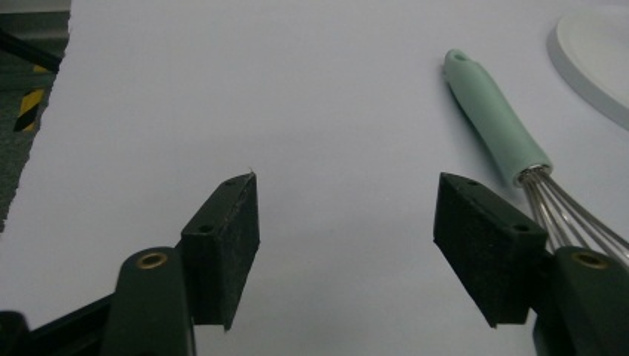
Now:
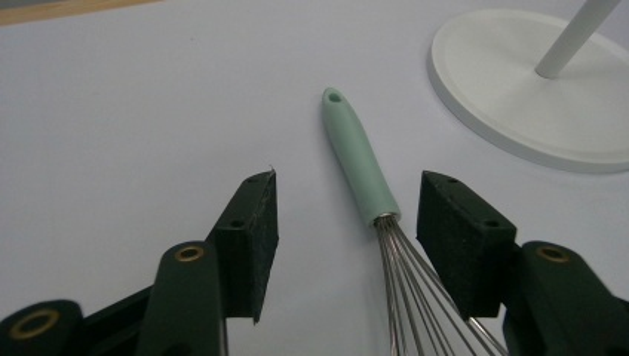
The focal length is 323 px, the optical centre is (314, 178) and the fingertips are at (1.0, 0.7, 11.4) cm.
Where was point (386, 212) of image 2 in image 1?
[538, 164]
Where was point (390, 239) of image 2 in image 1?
[542, 192]
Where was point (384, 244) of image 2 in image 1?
[535, 197]
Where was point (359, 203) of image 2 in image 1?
[496, 157]
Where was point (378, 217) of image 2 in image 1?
[527, 169]
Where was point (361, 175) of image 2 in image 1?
[500, 128]
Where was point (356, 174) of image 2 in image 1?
[494, 126]
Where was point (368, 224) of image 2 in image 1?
[512, 177]
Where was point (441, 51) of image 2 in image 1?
[566, 33]
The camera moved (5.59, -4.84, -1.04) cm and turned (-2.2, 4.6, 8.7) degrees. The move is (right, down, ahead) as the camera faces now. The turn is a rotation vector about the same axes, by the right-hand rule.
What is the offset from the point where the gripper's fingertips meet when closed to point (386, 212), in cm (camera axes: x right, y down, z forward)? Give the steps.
Same point in image 1: (538, 164)
Lens distortion: small
Corrected for the turn = (538, 164) rotated by (2.2, -4.6, -8.7) degrees = (497, 122)
Parallax in x = 497 - 386 = 111 px
Pixels from centre = 497 - 314 = 183 px
Depth = (focal length * move right - pixels from centre * move ahead) / parallax = (323 * 5.59 - 183 * (-1.04)) / 111 = (1805.57 - (-190.32)) / 111 = 1995.89 / 111 = 18.0 cm
Right of the camera = (x - centre x) * depth / focal length = (386 - 314) * 18.0 / 323 = 4.0 cm
Down from the camera = (y - centre y) * depth / focal length = (212 - 178) * 18.0 / 323 = 1.9 cm
From the fingertips = (right, down, depth) - fingertips = (4.0, 1.9, 18.0) - (1.0, 0.7, 11.4) = (3.0, 1.2, 6.6) cm
Between the fingers? no
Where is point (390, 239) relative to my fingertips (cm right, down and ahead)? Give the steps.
Same point in image 1: (542, 192)
Lens distortion: small
Corrected for the turn = (542, 192) rotated by (2.2, -4.6, -8.7) degrees = (504, 148)
Parallax in x = 504 - 390 = 114 px
Pixels from centre = 504 - 314 = 190 px
Depth = (focal length * move right - pixels from centre * move ahead) / parallax = (323 * 5.59 - 190 * (-1.04)) / 114 = (1805.57 - (-197.6)) / 114 = 2003.17 / 114 = 17.6 cm
Right of the camera = (x - centre x) * depth / focal length = (390 - 314) * 17.6 / 323 = 4.1 cm
Down from the camera = (y - centre y) * depth / focal length = (239 - 178) * 17.6 / 323 = 3.3 cm
From the fingertips = (right, down, depth) - fingertips = (4.1, 3.3, 17.6) - (1.0, 0.7, 11.4) = (3.1, 2.6, 6.2) cm
Between the fingers? no
